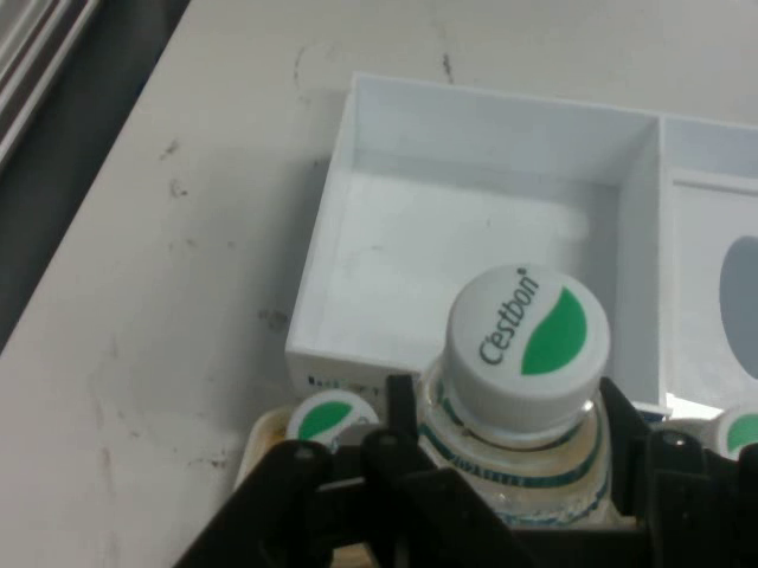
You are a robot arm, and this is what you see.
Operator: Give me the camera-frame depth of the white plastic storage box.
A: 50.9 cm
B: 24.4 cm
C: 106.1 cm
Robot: A
